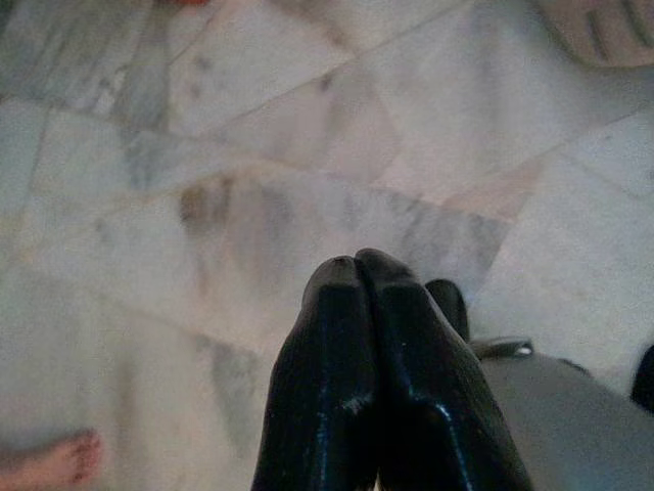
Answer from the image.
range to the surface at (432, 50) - 663 mm.
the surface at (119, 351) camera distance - 765 mm.
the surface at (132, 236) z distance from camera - 770 mm.
